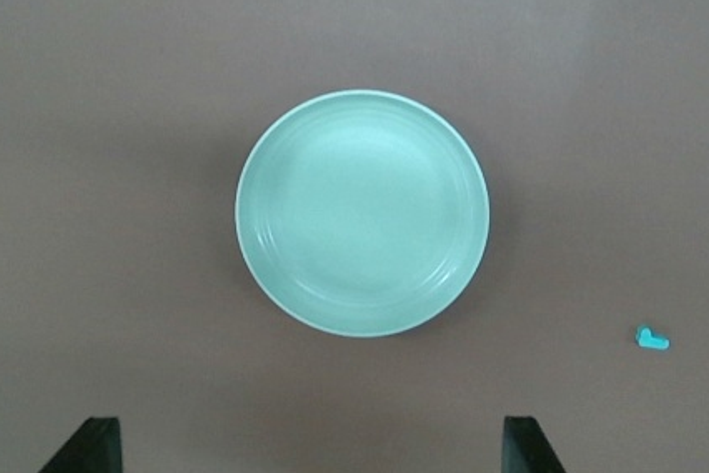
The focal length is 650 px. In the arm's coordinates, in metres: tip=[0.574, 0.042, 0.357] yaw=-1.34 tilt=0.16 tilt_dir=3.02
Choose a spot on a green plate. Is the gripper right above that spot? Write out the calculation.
Green plate: at (361, 205)
Going straight down, the gripper lands at: (366, 157)
Error right in the picture ~ -0.004 m
Error up in the picture ~ -0.039 m
Picture right, in the arm's axes = (cos(yaw), sin(yaw)) = (cos(-1.34), sin(-1.34)) = (0.229, -0.973)
Picture up, in the arm's axes = (-sin(yaw), cos(yaw)) = (0.973, 0.229)
Move = error right * picture right + error up * picture up = -0.004 * (0.229, -0.973) + (-0.039) * (0.973, 0.229) = (-0.039, -0.005) m
Target = tip + move = (0.574, 0.042) + (-0.039, -0.005) = (0.535, 0.037) m
Length of the move = sqrt((-0.039)**2 + (-0.005)**2) = 0.039 m
Lined up (within 0.02 m)? 0.039 >= 0.02, so no
